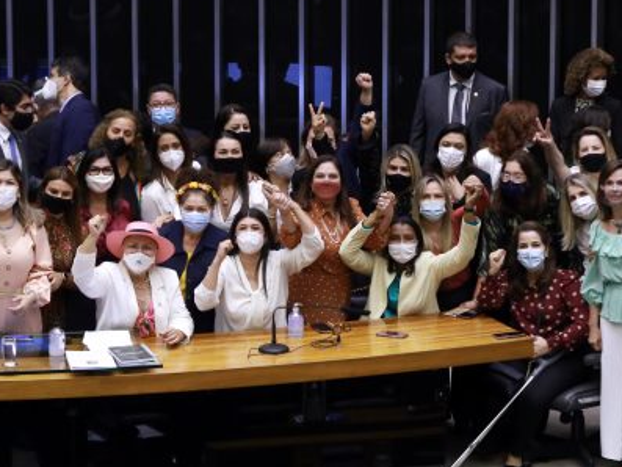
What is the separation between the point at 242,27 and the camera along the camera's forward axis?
18.1 metres

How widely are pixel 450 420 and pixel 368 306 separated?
92 centimetres

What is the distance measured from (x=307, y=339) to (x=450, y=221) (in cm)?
114

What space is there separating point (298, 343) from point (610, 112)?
3449 mm

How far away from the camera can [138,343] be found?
43.1 ft

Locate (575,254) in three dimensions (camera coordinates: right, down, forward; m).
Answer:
(1.22, 0.10, 14.55)

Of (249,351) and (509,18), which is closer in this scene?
(249,351)

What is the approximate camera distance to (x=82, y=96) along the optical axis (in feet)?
51.2

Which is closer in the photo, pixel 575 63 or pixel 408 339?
pixel 408 339

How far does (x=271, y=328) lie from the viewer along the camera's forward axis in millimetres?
13824

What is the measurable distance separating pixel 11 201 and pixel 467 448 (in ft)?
8.02

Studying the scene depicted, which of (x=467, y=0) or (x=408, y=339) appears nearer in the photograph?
(x=408, y=339)

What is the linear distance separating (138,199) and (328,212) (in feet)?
2.87

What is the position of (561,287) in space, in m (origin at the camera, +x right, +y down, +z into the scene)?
(1.14, 0.25, 14.25)

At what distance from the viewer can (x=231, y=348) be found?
13328 mm

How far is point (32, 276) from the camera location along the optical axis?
1335cm

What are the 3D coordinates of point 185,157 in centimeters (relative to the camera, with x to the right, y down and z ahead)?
(-59, -35, 1469)

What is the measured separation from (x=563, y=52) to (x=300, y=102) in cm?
154

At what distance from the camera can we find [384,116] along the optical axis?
18.2 m

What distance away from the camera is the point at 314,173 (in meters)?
14.4

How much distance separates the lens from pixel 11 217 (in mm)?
13359
